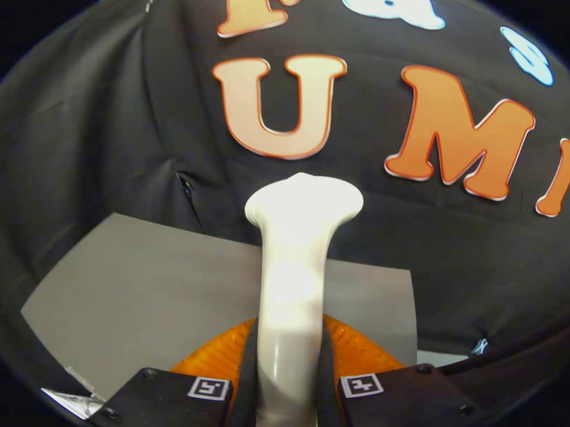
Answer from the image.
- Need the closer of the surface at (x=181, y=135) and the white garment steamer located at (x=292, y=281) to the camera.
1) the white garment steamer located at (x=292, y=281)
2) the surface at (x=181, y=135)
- 1)
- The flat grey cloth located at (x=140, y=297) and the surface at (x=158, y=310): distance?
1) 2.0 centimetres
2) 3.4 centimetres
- 2)
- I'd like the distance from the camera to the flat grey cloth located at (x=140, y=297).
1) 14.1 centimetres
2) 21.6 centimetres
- 2)
